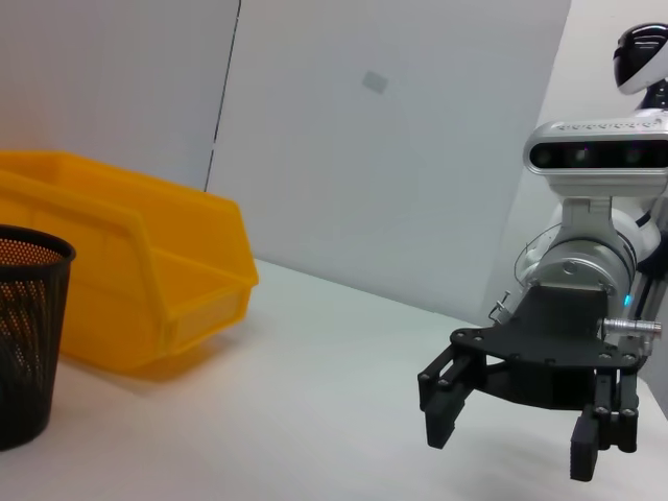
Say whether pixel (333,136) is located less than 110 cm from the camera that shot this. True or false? True.
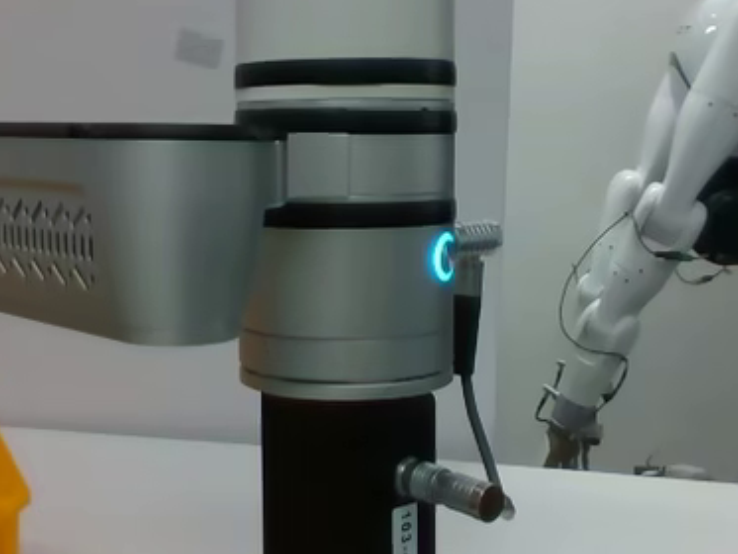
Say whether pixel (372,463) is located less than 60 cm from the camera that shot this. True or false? True.
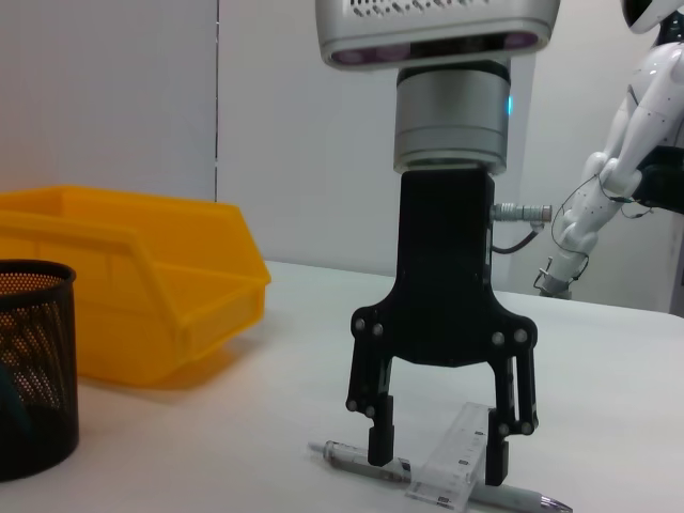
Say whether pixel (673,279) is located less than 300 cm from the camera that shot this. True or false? True.
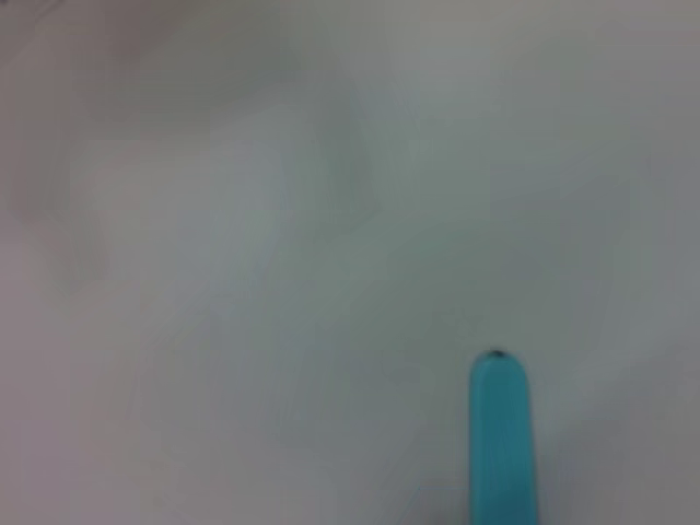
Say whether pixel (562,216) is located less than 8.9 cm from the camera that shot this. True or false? False.
